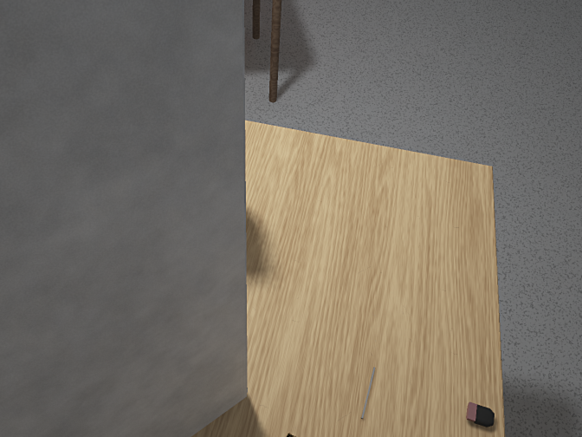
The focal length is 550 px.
I'd like the distance from the camera to the plug at pixel 480,414.
1) 2112 millimetres 2) 640 millimetres 3) 1163 millimetres
2) 640 millimetres
I'd like the distance from the camera to point 242,351.
1) 543 millimetres 2) 1045 millimetres 3) 282 millimetres 4) 147 millimetres
1) 543 millimetres
I'd like the distance from the camera to point 102,53.
1) 365 millimetres 2) 224 millimetres 3) 596 millimetres 4) 137 millimetres
2) 224 millimetres
I'd like the distance from the camera to point 205,420.
1) 872 millimetres 2) 614 millimetres
2) 614 millimetres
I'd like the distance from the camera to point 519,148.
1) 1865 millimetres 2) 2962 millimetres
1) 1865 millimetres
I'd like the distance from the camera to point 448,82.
1) 1401 millimetres 2) 950 millimetres 3) 2066 millimetres 4) 645 millimetres
3) 2066 millimetres
depth of point 219,385
1) 273 millimetres 2) 566 millimetres
2) 566 millimetres
What's the distance from my viewpoint to point 100,381?
1) 403 millimetres 2) 737 millimetres
1) 403 millimetres
